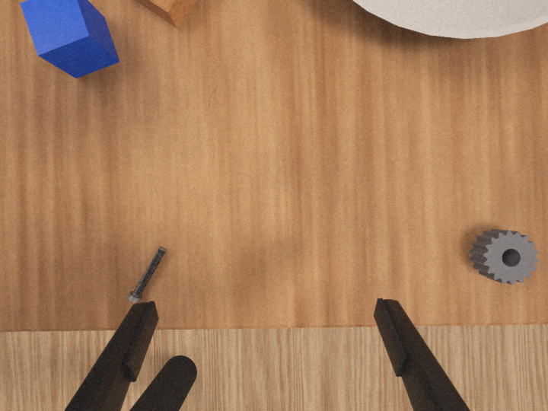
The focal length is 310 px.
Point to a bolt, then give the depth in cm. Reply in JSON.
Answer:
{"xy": [146, 277], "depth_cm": 14.6}

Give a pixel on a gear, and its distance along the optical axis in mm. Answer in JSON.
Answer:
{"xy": [512, 257], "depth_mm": 137}

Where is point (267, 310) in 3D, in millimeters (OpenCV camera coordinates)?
(-3, 50, 148)

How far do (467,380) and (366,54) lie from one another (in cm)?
94.3

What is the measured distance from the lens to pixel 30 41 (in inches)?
6.06

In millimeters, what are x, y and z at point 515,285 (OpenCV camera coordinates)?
(112, 37, 143)

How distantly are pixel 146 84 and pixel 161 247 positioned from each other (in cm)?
7.9

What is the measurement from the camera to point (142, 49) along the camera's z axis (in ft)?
0.496

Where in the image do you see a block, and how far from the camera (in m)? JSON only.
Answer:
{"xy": [70, 35], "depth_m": 0.129}

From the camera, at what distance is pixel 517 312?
0.143 m

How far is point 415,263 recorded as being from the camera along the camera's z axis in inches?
5.71

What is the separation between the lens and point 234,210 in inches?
5.87

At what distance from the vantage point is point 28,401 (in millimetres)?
846

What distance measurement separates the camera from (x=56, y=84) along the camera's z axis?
0.503 feet

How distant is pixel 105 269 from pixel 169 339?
776 mm

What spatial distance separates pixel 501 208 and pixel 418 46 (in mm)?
85

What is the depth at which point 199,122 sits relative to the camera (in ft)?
0.492
